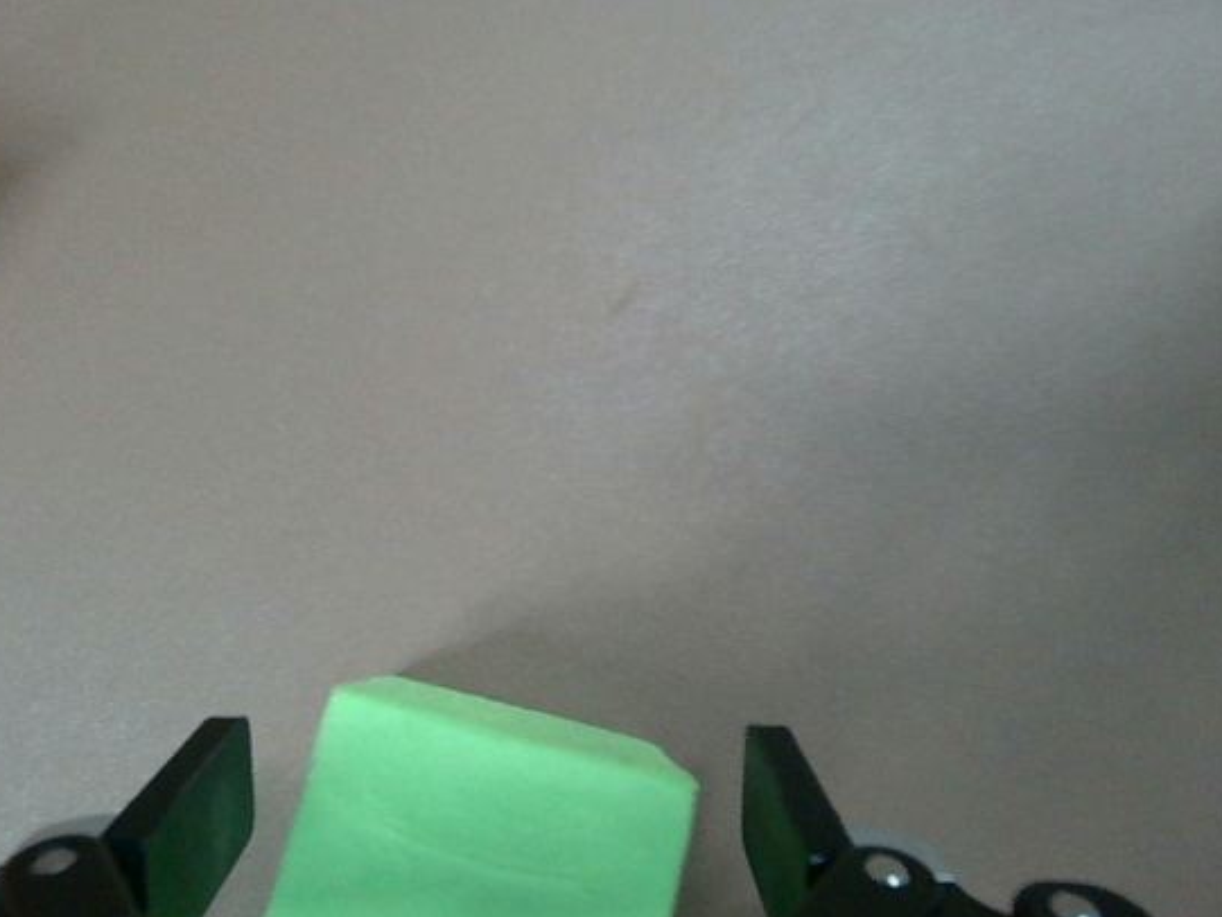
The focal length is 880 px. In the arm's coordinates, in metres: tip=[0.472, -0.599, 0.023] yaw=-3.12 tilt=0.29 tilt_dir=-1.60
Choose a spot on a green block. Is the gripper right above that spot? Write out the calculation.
Green block: at (479, 836)
Where the gripper would land: (498, 772)
Error right in the picture ≈ -0.001 m
Error up in the picture ≈ -0.005 m
Picture right, in the arm's axes = (cos(yaw), sin(yaw)) = (cos(-3.12), sin(-3.12)) = (-1.000, -0.022)
Picture up, in the arm's axes = (-sin(yaw), cos(yaw)) = (0.022, -1.000)
Move = error right * picture right + error up * picture up = -0.001 * (-1.000, -0.022) + (-0.005) * (0.022, -1.000) = (0.001, 0.005) m
New position = tip + move = (0.472, -0.599) + (0.001, 0.005) = (0.473, -0.594) m
Distance to move = sqrt(0.001^2 + 0.005^2) = 0.005 m
Lined up (within 0.02 m)? 0.005 < 0.02, so yes
